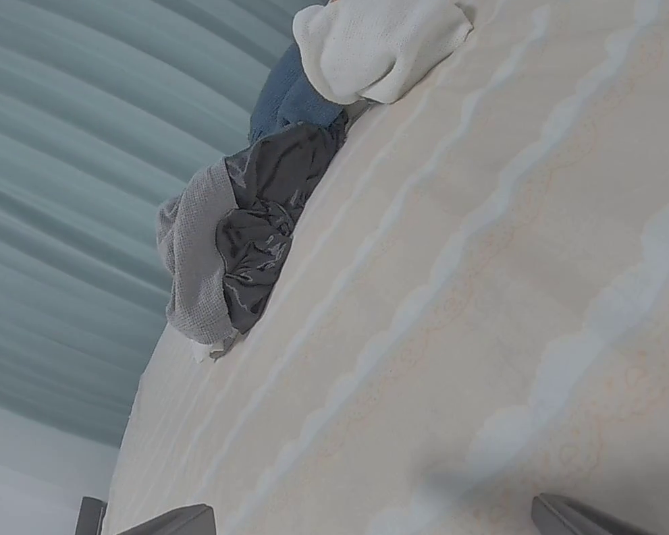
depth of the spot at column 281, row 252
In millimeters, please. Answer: 374 mm
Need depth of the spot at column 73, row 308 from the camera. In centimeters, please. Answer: 173.3 cm
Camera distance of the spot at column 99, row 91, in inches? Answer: 50.8 in
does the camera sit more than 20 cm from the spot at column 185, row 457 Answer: yes
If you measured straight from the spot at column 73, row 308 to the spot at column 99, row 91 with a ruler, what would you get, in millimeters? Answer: 1156 mm
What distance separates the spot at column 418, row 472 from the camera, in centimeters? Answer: 11.1 cm
